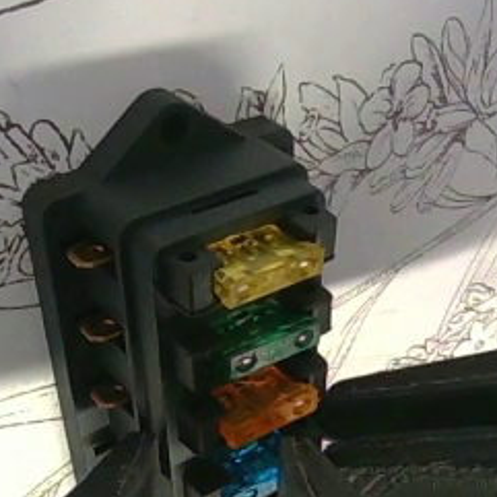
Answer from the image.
Compare the depth of the fuse box at (180, 248) and the blue fuse at (250, 465); which is closer to the camera? fuse box
Let's figure out how wide the yellow fuse at (262, 258) is. Give it in meters. 0.010
